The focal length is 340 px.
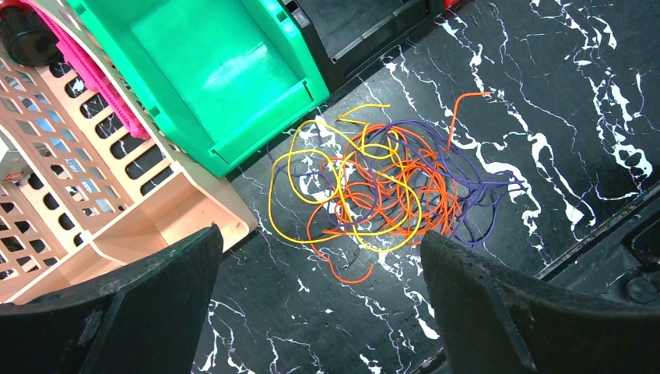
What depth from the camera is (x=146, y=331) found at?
86 millimetres

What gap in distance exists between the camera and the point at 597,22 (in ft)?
1.031

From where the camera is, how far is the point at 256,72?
0.312 m

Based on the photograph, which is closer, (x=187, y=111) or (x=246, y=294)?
(x=187, y=111)

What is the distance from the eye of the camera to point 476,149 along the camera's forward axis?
31.8 centimetres

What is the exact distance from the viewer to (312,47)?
0.814 ft

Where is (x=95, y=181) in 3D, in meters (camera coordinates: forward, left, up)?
(0.280, 0.192, 0.007)

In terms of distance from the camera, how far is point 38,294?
24.6 centimetres

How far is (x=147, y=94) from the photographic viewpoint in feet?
0.783

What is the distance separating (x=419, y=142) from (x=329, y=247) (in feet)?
0.429

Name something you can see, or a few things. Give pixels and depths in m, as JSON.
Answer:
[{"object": "green bin", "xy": [258, 132], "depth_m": 0.279}, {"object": "black marbled desk", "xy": [584, 93], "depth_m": 0.316}]

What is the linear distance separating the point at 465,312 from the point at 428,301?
0.787 feet

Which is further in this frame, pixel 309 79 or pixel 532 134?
pixel 532 134

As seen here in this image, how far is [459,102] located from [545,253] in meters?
0.167

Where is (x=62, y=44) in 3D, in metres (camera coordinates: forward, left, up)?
(0.286, 0.225, 0.125)

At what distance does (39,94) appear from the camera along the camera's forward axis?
0.297 meters

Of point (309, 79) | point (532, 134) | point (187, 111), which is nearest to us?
point (309, 79)

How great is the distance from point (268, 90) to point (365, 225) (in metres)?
0.155
